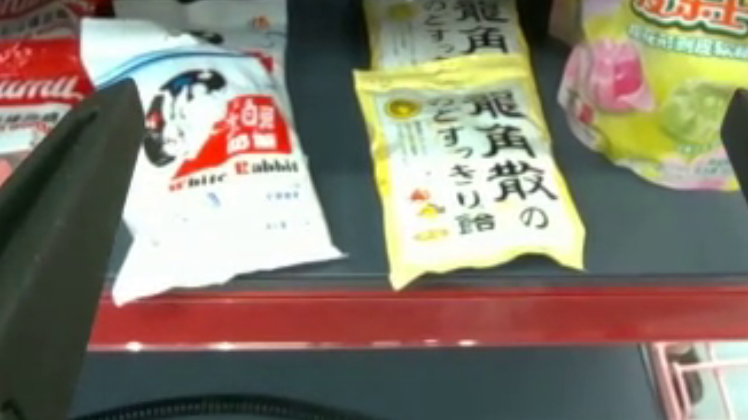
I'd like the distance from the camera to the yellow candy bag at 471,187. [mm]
473 mm
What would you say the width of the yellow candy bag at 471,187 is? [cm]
11.5 cm
